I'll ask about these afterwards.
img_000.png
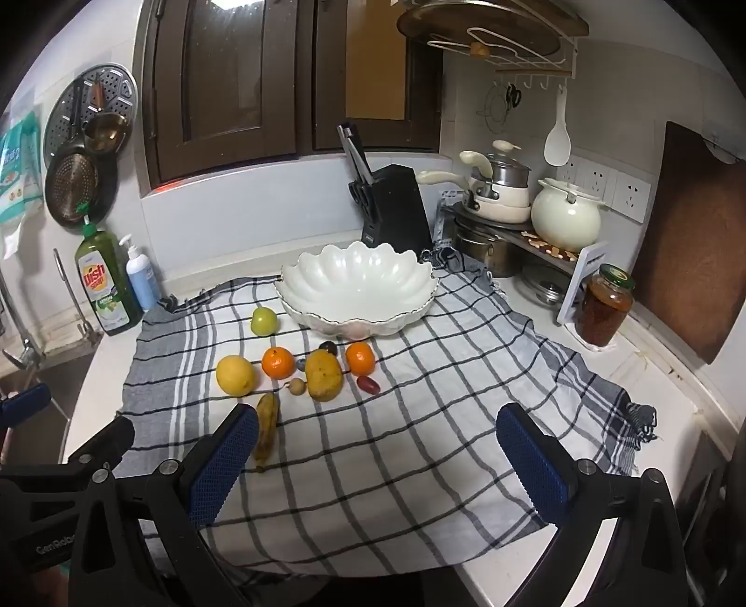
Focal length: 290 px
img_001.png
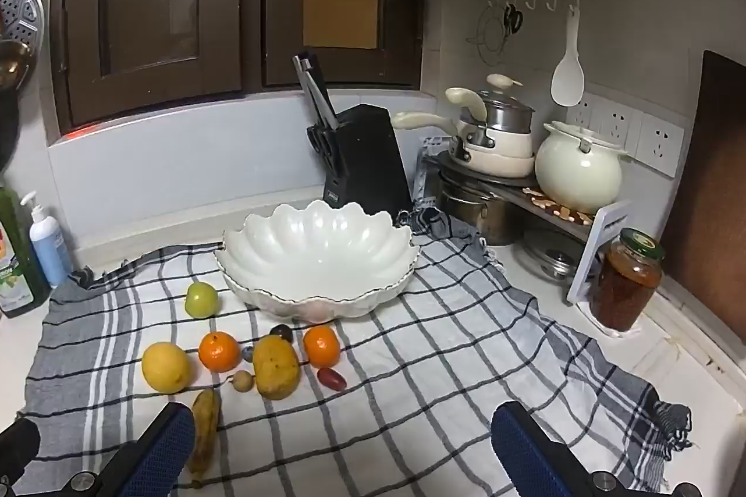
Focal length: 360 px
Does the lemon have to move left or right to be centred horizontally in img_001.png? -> right
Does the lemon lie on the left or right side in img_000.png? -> left
